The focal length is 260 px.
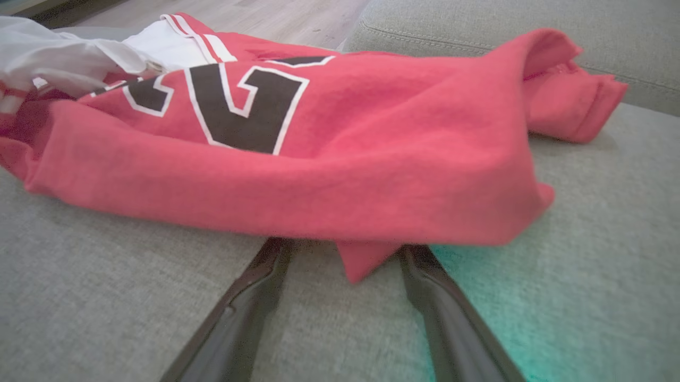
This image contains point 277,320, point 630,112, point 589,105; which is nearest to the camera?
point 277,320

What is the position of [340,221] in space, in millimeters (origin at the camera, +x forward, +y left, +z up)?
(84, 0, -3)

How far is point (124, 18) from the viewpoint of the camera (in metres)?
1.33

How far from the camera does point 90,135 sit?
3.87 inches

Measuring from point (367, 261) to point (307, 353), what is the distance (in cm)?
3.5

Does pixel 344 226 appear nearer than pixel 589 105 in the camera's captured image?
Yes

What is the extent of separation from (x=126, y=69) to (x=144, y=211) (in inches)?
3.88

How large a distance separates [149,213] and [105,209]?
22mm

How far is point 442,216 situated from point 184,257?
0.320 feet

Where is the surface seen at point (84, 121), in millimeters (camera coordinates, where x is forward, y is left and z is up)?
(101, 104, 37)

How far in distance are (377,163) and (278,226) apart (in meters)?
0.04

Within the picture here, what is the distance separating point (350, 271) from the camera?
0.09m

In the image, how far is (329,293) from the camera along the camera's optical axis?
3.66 inches

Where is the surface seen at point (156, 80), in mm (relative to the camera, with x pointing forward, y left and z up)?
(119, 85, 61)

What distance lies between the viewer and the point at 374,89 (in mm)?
115

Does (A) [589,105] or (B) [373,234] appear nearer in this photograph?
(B) [373,234]

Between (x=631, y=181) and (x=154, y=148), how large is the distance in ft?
0.70

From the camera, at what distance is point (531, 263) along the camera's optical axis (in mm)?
97

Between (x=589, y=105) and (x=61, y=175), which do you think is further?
(x=589, y=105)

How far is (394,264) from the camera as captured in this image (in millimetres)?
98

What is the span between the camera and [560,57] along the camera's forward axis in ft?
0.46

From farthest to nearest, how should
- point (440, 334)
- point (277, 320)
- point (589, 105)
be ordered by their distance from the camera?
1. point (589, 105)
2. point (277, 320)
3. point (440, 334)

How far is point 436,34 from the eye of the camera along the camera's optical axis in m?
0.33
